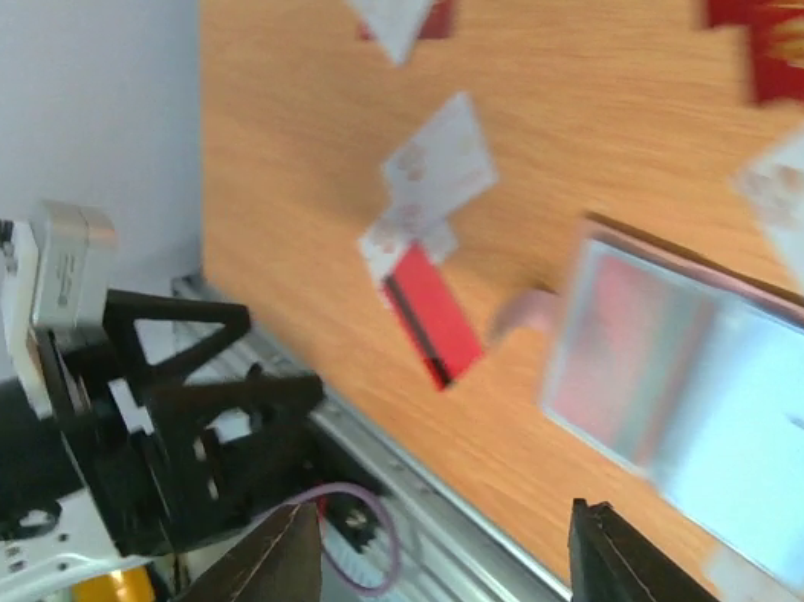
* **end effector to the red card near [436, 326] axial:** 10.3 inches
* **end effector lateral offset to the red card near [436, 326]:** 0.2 inches to the left
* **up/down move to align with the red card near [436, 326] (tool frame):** 3.6 inches down
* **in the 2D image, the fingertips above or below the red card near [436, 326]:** below
